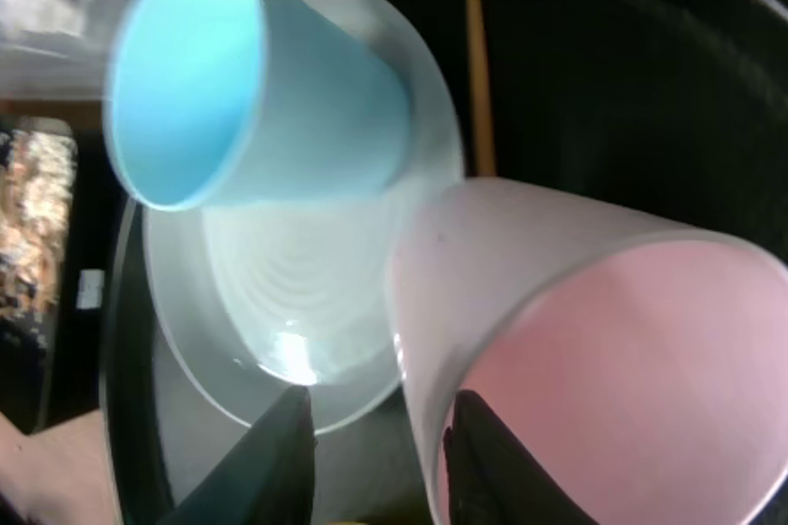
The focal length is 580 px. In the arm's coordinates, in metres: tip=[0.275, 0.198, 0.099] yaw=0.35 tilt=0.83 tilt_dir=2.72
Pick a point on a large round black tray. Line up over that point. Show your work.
Large round black tray: pixel (705, 103)
Going straight down, the gripper lands at: (588, 349)
Error right in the picture ≈ 0.036 m
Error up in the picture ≈ 0.072 m
Picture right, in the arm's axes = (cos(yaw), sin(yaw)) = (cos(0.35), sin(0.35)) = (0.939, 0.343)
Picture up, in the arm's axes = (-sin(yaw), cos(yaw)) = (-0.343, 0.939)
Move = error right * picture right + error up * picture up = 0.036 * (0.939, 0.343) + 0.072 * (-0.343, 0.939) = (0.009, 0.080) m
Goal = tip + move = (0.275, 0.198) + (0.009, 0.080) = (0.284, 0.278) m
Length of the move = sqrt(0.009^2 + 0.080^2) = 0.081 m
Lined up to begin with (within 0.02 m)? 0.081 >= 0.02, so no
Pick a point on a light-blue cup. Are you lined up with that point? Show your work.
Light-blue cup: pixel (258, 106)
Going straight down, the gripper lands at: (588, 349)
Error right in the picture ≈ -0.051 m
Error up in the picture ≈ 0.064 m
Picture right, in the arm's axes = (cos(yaw), sin(yaw)) = (cos(0.35), sin(0.35)) = (0.939, 0.343)
Picture up, in the arm's axes = (-sin(yaw), cos(yaw)) = (-0.343, 0.939)
Move = error right * picture right + error up * picture up = -0.051 * (0.939, 0.343) + 0.064 * (-0.343, 0.939) = (-0.070, 0.043) m
Goal = tip + move = (0.275, 0.198) + (-0.070, 0.043) = (0.205, 0.241) m
Length of the move = sqrt((-0.070)^2 + 0.043^2) = 0.082 m
Lined up (within 0.02 m)? 0.082 >= 0.02, so no
